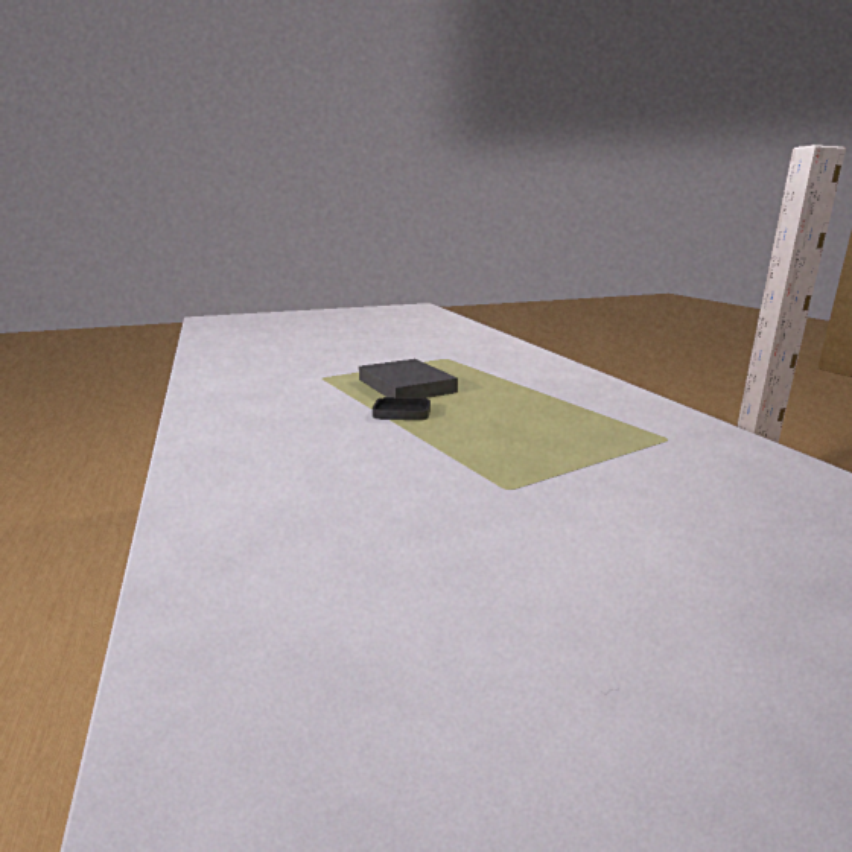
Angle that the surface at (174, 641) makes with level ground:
0°
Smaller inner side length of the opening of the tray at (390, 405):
1.8 in
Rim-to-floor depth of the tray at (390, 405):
0.3 in
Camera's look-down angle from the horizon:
21°
